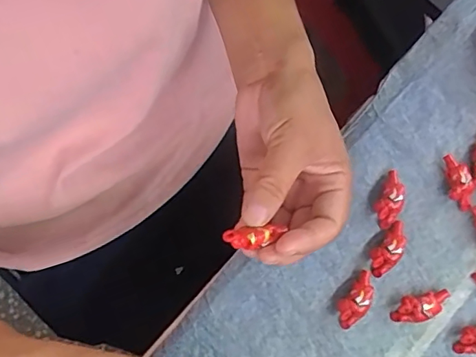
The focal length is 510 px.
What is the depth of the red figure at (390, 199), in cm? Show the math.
Edges: (399, 178), (379, 226)
Real size ≈ 3.9 cm
Size in pixels = √((399 - 379)² + (226 - 178)²) = 52 px
Distance from the camera = focal length · real size / size in pixels = 510 · 3.9 / 52 = 38.2 cm
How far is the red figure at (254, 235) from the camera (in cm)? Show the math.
Edges: (222, 237), (287, 230)
Real size ≈ 3.9 cm
Size in pixels = √((287 - 222)² + (237 - 230)²) = 65 px
Distance from the camera = focal length · real size / size in pixels = 510 · 3.9 / 65 = 30.6 cm
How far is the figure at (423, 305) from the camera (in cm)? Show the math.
Edges: (390, 313), (443, 303)
Real size ≈ 3.9 cm
Size in pixels = √((443 - 390)² + (313 - 303)²) = 54 px
Distance from the camera = focal length · real size / size in pixels = 510 · 3.9 / 54 = 36.8 cm
